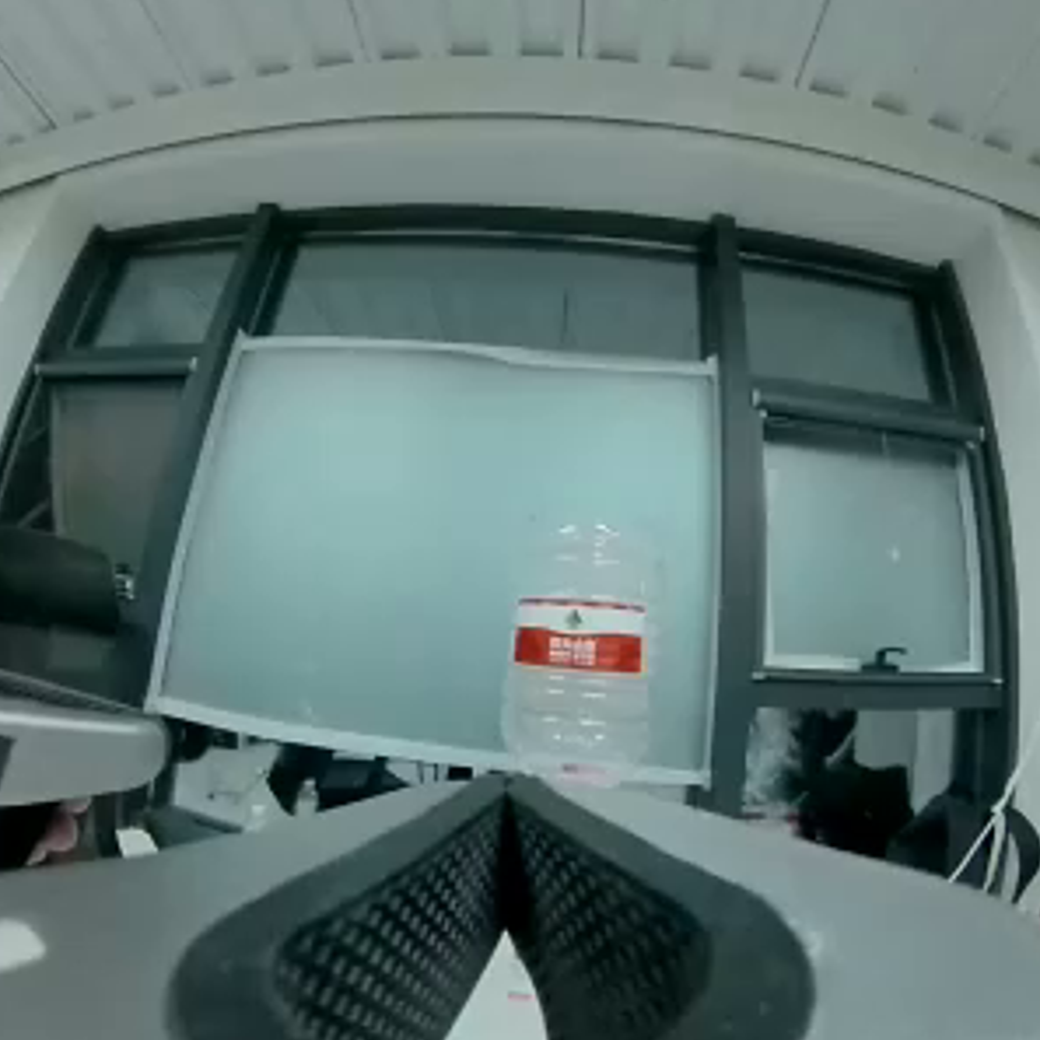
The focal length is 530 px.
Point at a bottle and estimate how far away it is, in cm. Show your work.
Position in the image: (583, 660)
Opposite edges: (514, 650), (651, 657)
Size in pixels = sqrt((651 - 514)^2 + (657 - 650)^2) = 137 px
Actual size: about 19.8 cm
Depth = focal length * actual size / size in pixels = 530 * 19.8 / 137 = 76.6 cm
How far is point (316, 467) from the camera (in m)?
1.53
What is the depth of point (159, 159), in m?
1.50
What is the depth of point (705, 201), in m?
1.54
